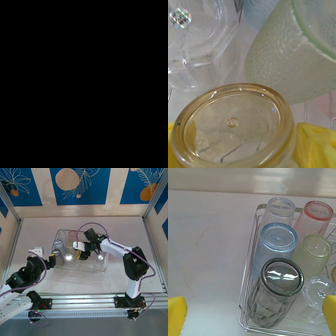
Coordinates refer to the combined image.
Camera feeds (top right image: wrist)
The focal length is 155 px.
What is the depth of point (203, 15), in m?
0.090
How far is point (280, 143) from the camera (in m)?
0.065
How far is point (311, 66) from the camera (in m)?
0.074
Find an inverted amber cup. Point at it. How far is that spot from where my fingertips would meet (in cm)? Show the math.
Where the fingertips would meet: pixel (243, 128), depth ≈ 9.4 cm
Inverted amber cup: pixel (230, 124), depth ≈ 7.7 cm
Forward = object depth − fingertip depth = 7.7 − 9.4 = -1.7 cm
Right of the fingertips ≈ -0.7 cm
Down from the fingertips ≈ -0.8 cm
Straight-line distance = √(forward² + right² + down²) = √((-1.7)² + (-0.7)² + (-0.8)²) = 2.0 cm
